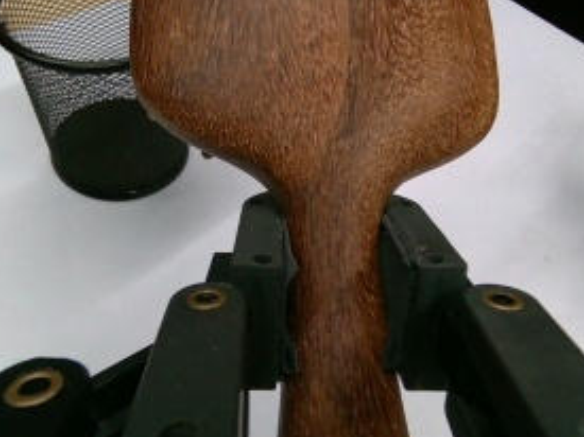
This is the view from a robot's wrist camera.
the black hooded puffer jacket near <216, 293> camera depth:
not visible
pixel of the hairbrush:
<315, 94>
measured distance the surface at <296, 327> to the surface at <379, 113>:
0.05 m
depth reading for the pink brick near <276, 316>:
pink brick not visible
